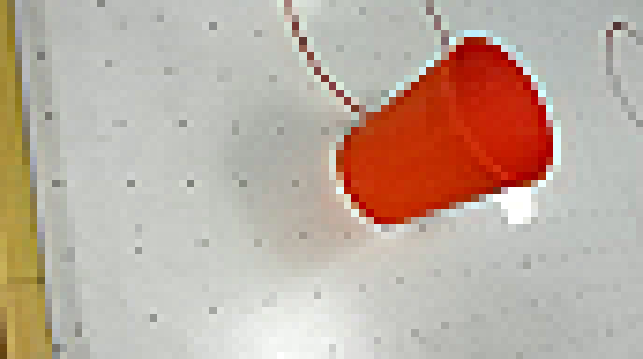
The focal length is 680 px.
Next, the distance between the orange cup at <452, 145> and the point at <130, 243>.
0.129 m
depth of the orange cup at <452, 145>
0.274 m
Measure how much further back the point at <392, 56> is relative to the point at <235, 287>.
0.112 m
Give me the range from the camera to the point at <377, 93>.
0.369 m
